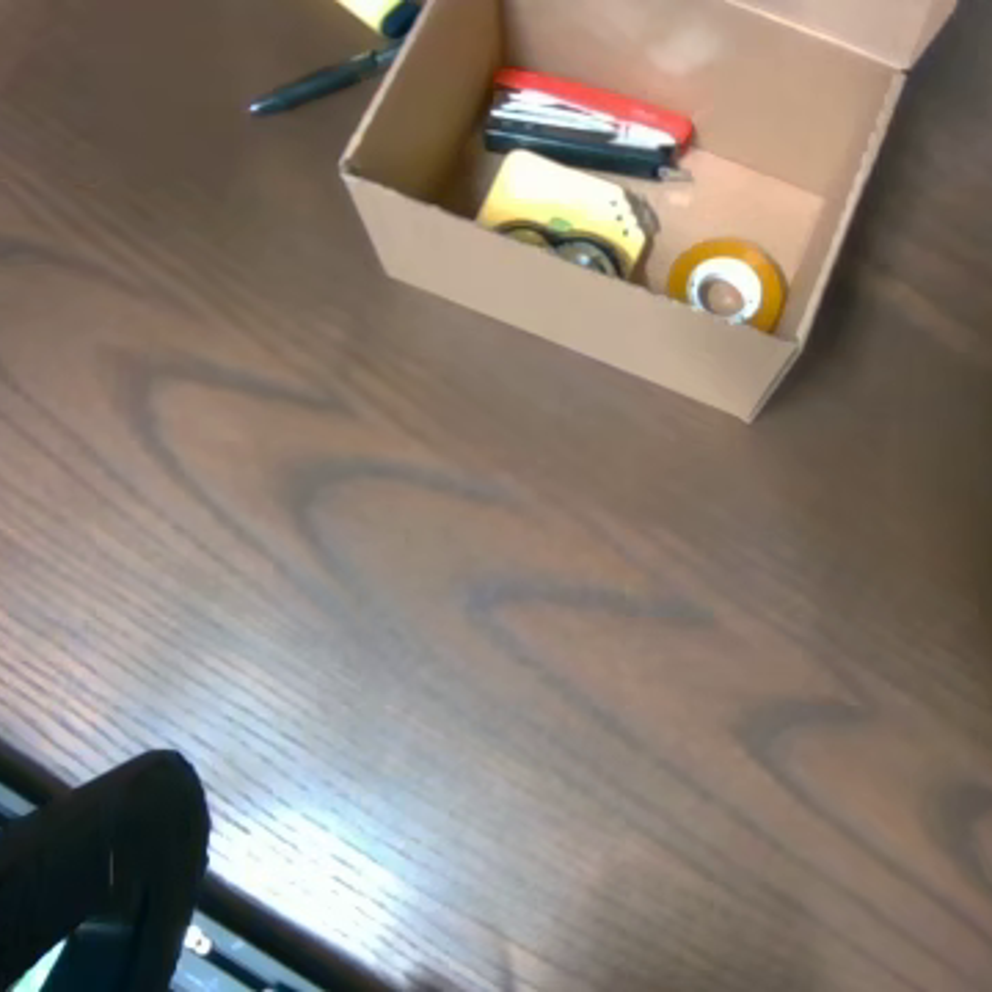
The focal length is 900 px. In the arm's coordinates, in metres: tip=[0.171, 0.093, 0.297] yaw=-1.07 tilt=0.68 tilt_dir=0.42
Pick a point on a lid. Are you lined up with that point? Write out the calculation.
Lid: pixel (891, 39)
Going straight down, the gripper lands at: (574, 747)
Offset right in the image ≈ 0.122 m
Offset up in the image ≈ 0.282 m
Image right, in the arm's axes = (cos(yaw), sin(yaw)) = (cos(-1.07), sin(-1.07)) = (0.480, -0.877)
Image up, in the arm's axes = (-sin(yaw), cos(yaw)) = (0.877, 0.480)
Move = offset right * image right + offset up * image up = 0.122 * (0.480, -0.877) + 0.282 * (0.877, 0.480) = (0.306, 0.028) m
Goal = tip + move = (0.171, 0.093) + (0.306, 0.028) = (0.477, 0.121) m
Distance to move = sqrt(0.306^2 + 0.028^2) = 0.307 m
Lined up (within 0.02 m)? 0.307 >= 0.02, so no
